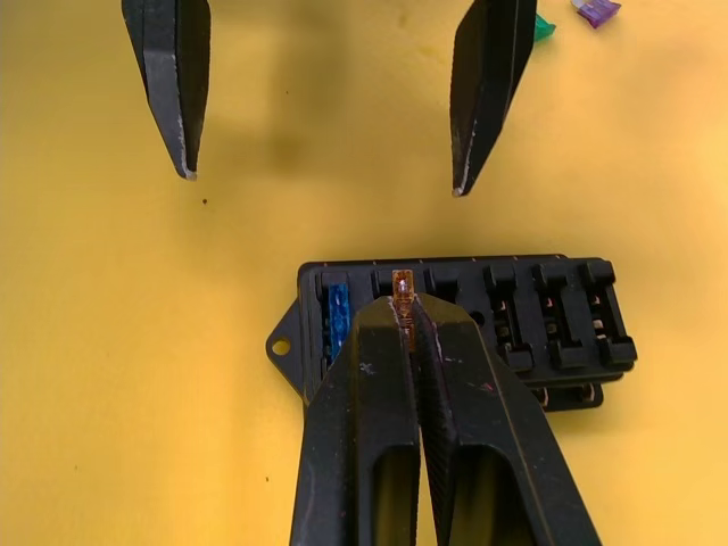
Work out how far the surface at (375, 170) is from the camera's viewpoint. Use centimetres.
16.3 centimetres.
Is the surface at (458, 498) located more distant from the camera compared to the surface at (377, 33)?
No.
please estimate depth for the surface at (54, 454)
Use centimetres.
11.9 centimetres.
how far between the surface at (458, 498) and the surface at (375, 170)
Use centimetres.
12.4 centimetres.
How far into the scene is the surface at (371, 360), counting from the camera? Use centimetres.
6.9 centimetres.
